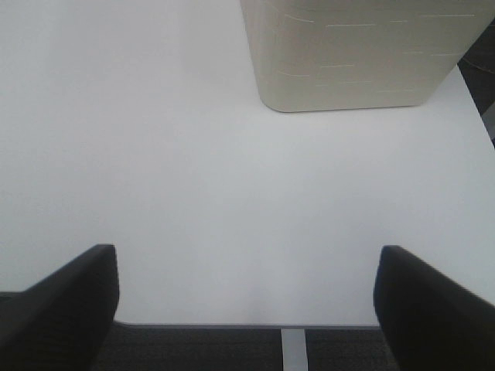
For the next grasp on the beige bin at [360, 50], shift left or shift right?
Right
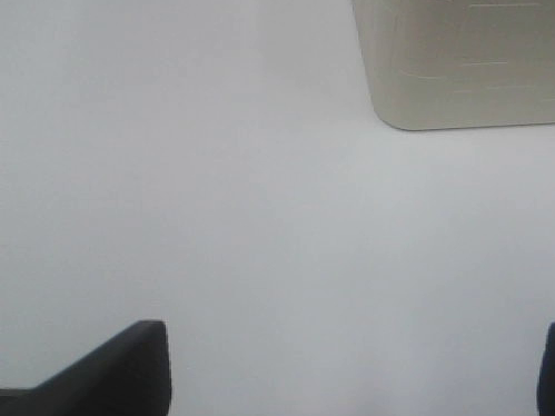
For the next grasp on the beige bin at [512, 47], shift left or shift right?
Right
